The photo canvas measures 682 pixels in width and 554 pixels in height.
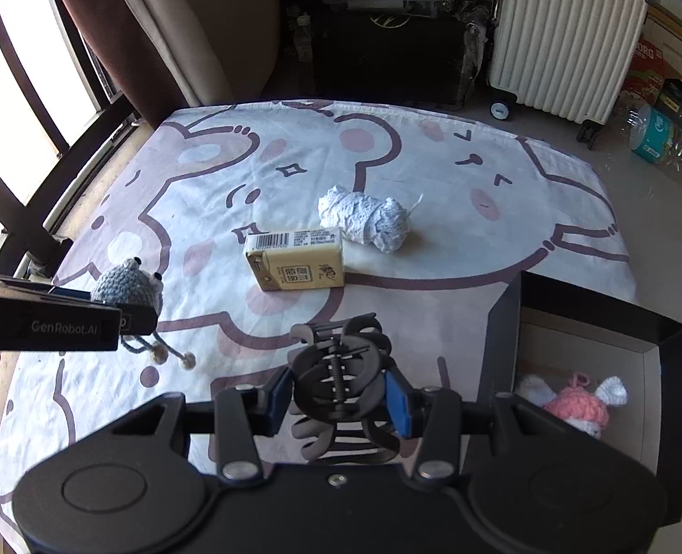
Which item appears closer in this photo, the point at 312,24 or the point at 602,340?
the point at 602,340

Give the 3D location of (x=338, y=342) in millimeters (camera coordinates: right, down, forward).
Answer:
(-1, 29, 148)

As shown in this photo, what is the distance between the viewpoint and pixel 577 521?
3.2cm

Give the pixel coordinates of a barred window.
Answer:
(24,115)

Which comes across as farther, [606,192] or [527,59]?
[527,59]

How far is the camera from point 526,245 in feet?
1.002

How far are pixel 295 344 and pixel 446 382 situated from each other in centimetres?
12.3

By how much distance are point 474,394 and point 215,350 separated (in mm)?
215

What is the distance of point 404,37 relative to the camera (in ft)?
1.909

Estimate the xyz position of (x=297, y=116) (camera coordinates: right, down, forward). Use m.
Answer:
(-0.061, -0.226, 0.430)

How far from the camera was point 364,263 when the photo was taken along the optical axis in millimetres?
301

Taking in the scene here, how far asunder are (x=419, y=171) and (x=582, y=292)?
0.750ft

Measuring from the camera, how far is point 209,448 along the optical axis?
22.0 cm

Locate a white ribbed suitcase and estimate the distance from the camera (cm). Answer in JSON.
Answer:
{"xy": [563, 48], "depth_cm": 50.1}

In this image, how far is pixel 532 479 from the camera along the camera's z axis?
46 millimetres

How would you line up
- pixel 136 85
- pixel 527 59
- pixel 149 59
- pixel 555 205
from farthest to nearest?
pixel 527 59, pixel 136 85, pixel 149 59, pixel 555 205

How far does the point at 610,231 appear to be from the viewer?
315 mm

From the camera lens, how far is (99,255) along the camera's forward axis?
1.113 feet

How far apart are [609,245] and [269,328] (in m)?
0.392

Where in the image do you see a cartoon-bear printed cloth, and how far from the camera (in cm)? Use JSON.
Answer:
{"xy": [289, 160], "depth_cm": 38.8}
